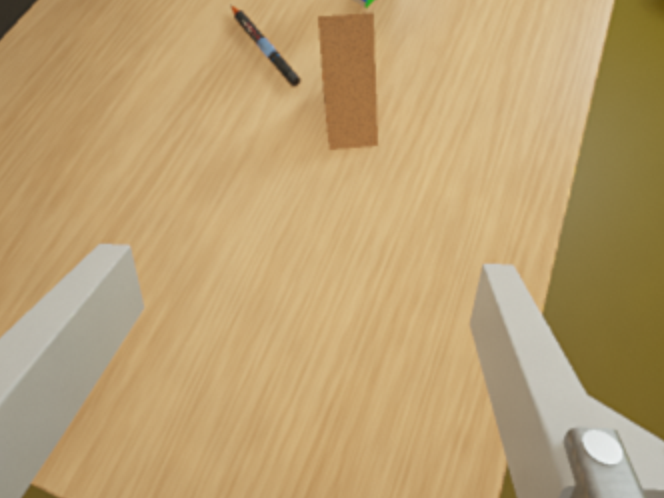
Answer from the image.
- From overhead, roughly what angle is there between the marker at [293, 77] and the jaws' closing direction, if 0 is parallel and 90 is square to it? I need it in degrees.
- About 51°
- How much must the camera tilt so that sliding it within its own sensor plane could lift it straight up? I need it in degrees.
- About 71°
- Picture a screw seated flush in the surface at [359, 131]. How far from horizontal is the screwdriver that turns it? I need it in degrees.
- About 38°
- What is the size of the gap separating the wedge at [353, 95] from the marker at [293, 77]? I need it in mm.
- About 23 mm
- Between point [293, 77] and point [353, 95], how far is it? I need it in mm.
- About 78 mm
